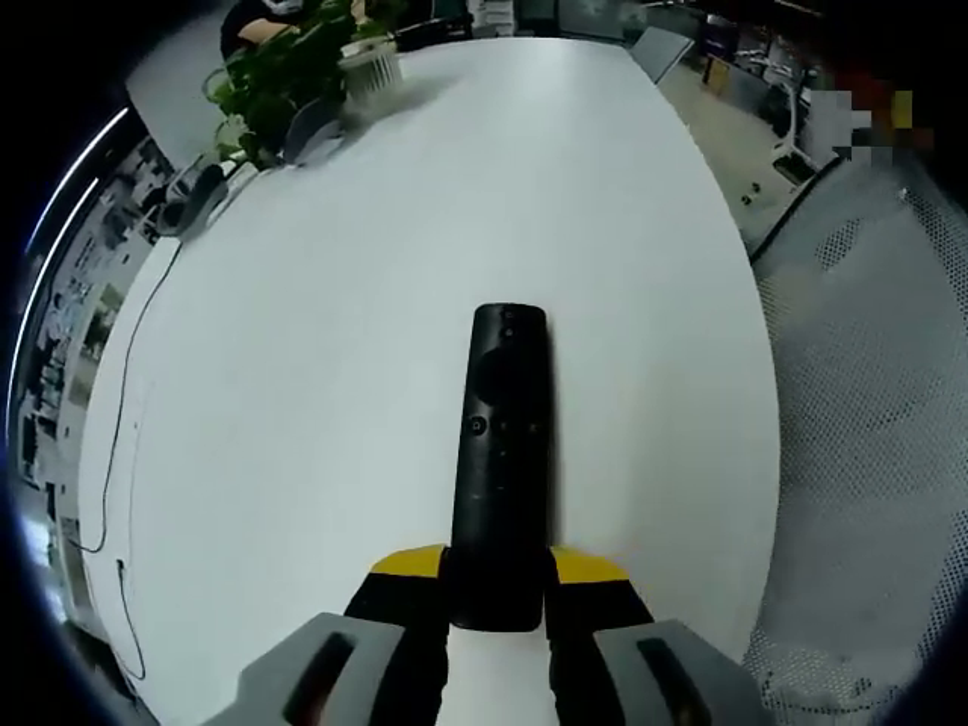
**Question:** Could you tell me the width of the black remote control? Use a full sentence.
**Answer:** To fit around the black remote control, the fingers should spread 35 mm.

**Question:** At what distance from the camera does the black remote control appear? Use a full sentence.
**Answer:** Along the camera's viewing axis, the black remote control is 103 mm out.

